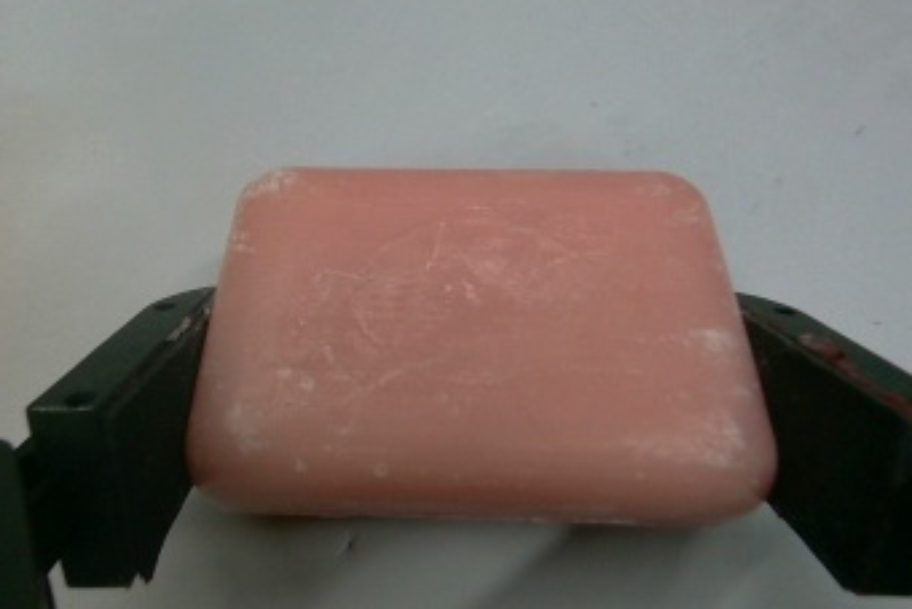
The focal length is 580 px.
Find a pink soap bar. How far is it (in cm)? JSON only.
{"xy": [478, 360], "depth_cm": 7.0}
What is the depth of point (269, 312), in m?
0.073
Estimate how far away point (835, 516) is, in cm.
6.7
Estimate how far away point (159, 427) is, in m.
0.069
